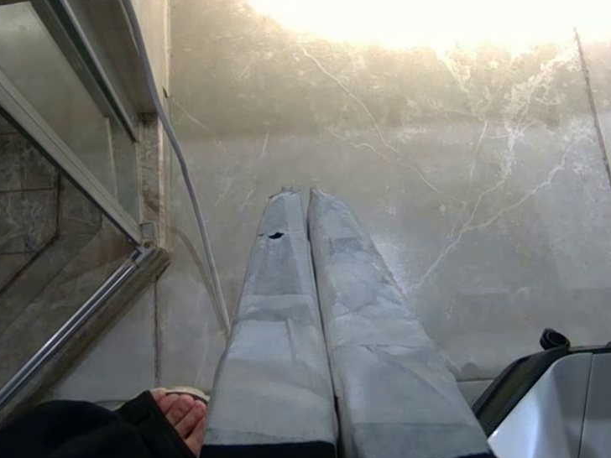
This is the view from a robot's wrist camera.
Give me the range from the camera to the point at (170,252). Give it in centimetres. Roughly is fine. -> approximately 69cm
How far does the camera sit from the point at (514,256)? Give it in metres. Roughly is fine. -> approximately 0.72m
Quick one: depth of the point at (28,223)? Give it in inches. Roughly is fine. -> approximately 27in
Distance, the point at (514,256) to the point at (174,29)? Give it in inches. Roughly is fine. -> approximately 22in
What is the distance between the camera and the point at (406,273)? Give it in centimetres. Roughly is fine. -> approximately 71cm
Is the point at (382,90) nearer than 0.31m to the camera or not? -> no
